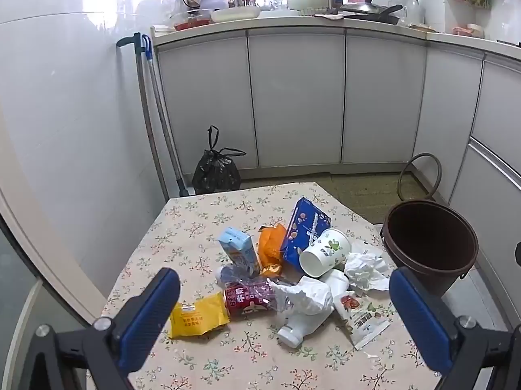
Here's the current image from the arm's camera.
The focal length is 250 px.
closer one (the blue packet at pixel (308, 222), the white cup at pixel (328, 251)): The white cup.
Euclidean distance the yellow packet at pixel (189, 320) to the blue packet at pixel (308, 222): 11.9 in.
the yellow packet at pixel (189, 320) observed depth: 13.9 in.
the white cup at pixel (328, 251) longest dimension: 3.9 in.
